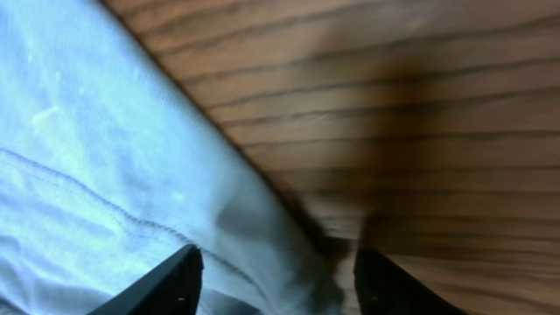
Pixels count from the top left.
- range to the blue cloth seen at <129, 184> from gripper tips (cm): 7
